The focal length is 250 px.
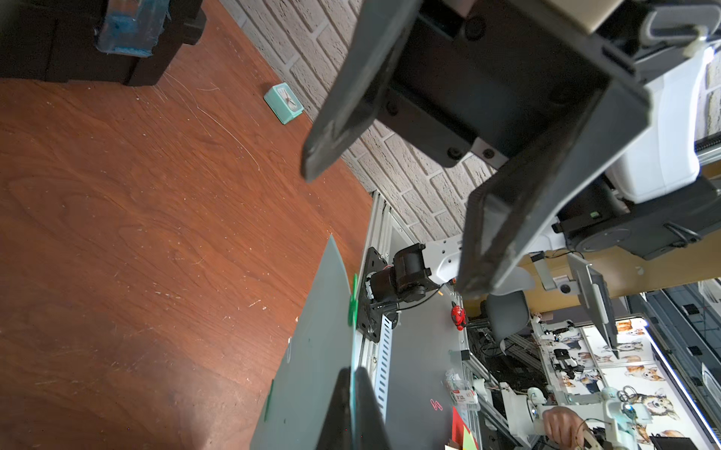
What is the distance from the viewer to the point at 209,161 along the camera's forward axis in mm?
351

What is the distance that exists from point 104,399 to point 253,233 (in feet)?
0.694

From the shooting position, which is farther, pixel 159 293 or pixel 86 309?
pixel 159 293

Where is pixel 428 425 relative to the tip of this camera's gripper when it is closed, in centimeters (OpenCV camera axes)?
(15.5, 33.0, 43.7)

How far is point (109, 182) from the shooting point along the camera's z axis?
25.4 cm

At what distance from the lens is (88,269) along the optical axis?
0.221 m

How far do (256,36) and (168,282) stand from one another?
53.4 centimetres

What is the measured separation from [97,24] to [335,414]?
1.064 ft

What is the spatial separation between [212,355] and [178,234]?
13.2cm

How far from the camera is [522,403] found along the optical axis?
0.868 m

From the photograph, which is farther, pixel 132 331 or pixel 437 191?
pixel 437 191

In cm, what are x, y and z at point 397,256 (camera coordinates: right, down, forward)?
(8.1, 4.4, 48.0)

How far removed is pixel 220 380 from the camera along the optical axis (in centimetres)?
27.0

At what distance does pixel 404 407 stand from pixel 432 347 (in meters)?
0.204

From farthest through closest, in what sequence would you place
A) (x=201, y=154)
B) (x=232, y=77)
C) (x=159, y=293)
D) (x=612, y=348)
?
(x=612, y=348)
(x=232, y=77)
(x=201, y=154)
(x=159, y=293)

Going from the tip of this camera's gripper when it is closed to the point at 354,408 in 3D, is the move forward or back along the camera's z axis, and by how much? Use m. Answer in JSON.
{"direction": "back", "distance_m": 0.024}

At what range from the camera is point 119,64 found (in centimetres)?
25.8

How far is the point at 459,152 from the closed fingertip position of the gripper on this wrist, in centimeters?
11.5

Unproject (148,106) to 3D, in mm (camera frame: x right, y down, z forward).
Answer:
(-254, -144, 310)

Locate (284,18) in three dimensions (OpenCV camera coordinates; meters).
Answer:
(-0.146, -0.417, 0.525)

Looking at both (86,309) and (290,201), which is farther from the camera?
(290,201)

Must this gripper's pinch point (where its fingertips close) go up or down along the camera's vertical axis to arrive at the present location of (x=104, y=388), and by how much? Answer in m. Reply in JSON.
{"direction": "down", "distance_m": 0.068}

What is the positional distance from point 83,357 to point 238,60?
0.475 metres

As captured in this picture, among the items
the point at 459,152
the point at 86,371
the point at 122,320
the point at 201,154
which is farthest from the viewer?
the point at 201,154

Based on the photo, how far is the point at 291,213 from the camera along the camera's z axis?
0.437m

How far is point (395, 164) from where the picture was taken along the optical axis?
67.9 cm

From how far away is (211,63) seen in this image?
41.5cm
